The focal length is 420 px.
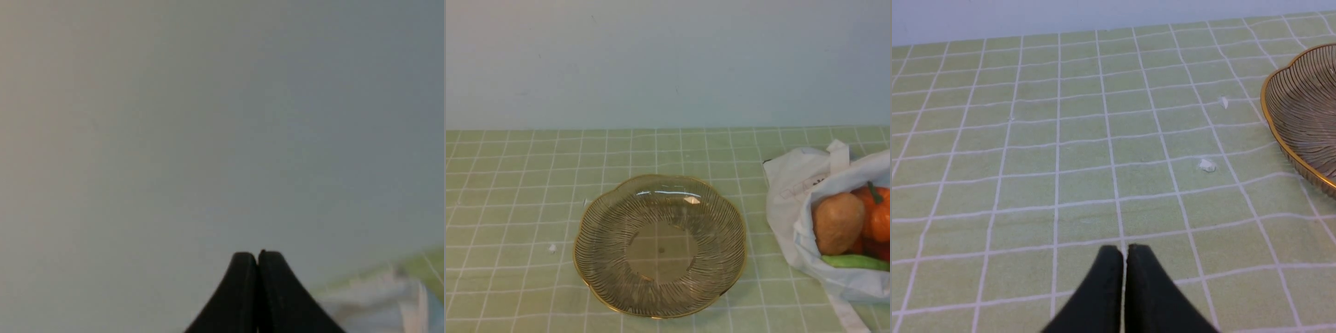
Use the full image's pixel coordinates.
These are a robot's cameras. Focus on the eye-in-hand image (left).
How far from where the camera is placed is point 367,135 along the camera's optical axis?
19.92 inches

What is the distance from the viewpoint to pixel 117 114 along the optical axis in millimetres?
517

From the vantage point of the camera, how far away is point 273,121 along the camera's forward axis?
50.8 centimetres

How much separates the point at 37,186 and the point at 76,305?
18.8 cm

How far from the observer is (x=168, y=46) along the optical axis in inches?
19.13

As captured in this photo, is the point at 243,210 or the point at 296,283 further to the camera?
the point at 243,210

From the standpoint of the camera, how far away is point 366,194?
1.749 feet

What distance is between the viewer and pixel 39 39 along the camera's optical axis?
493 mm

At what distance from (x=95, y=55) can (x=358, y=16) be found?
0.299m

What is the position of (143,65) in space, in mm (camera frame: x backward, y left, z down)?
(-495, 91, -117)

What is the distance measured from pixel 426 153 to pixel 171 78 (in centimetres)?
32.4

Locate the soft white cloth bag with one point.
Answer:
[383, 296]

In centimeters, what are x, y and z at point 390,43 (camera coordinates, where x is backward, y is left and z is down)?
(-46.9, -19.0, -13.9)

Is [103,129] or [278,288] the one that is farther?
[103,129]

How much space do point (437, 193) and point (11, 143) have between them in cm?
54.1

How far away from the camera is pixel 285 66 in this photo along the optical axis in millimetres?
486

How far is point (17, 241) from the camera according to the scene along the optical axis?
0.583 meters
